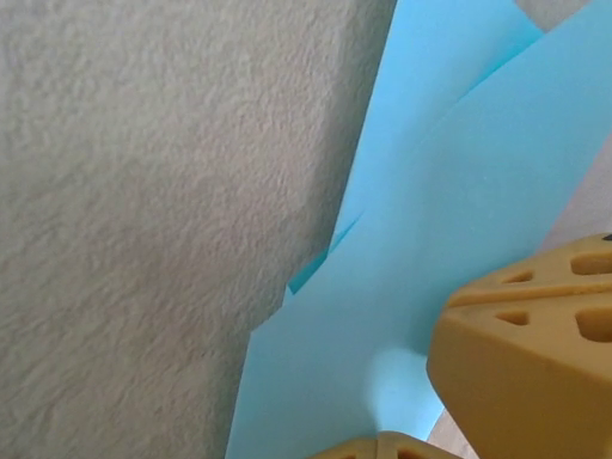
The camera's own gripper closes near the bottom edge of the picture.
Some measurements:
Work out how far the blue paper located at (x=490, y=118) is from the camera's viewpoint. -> 9 cm.
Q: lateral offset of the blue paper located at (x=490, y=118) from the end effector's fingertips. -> 2 cm to the right.
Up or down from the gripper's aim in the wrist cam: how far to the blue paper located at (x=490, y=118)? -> 6 cm up.
